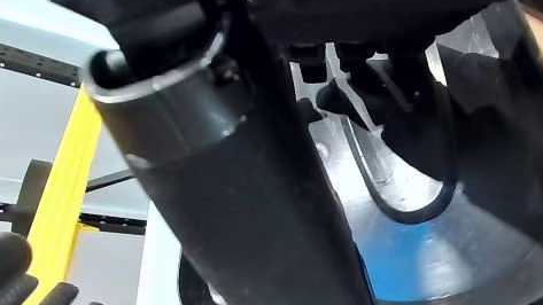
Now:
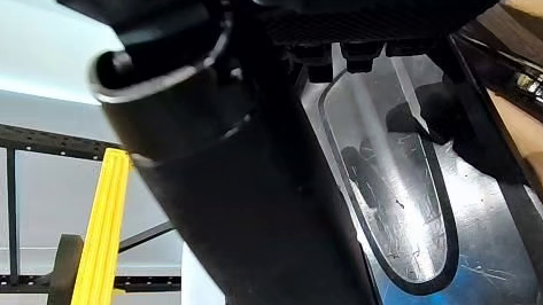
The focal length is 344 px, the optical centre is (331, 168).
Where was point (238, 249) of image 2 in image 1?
on the gripper
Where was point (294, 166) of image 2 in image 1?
on the gripper
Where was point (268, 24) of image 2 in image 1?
on the gripper
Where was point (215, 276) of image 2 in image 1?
on the gripper
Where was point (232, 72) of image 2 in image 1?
on the gripper
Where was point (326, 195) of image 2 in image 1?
on the gripper
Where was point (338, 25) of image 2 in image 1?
on the gripper
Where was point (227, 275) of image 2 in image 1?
on the gripper
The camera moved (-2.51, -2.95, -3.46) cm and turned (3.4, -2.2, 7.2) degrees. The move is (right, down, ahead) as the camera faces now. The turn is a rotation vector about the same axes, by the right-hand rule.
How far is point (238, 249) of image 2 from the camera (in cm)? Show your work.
Match in image 1: it moves with the camera, so can't triangulate
Depth ~ 6.3 cm
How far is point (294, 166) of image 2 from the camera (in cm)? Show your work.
Match in image 1: it moves with the camera, so can't triangulate
Depth ~ 6.0 cm
